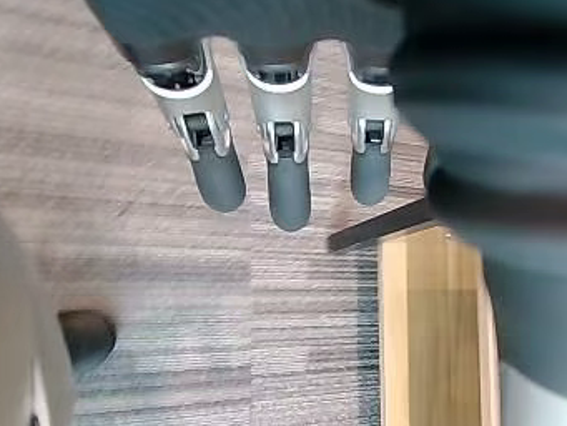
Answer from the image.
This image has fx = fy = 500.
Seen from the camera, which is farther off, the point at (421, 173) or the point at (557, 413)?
point at (421, 173)

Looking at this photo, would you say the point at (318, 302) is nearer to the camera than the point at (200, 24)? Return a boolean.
False

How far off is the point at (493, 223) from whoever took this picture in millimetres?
54

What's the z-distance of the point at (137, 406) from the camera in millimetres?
517

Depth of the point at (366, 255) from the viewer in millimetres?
638

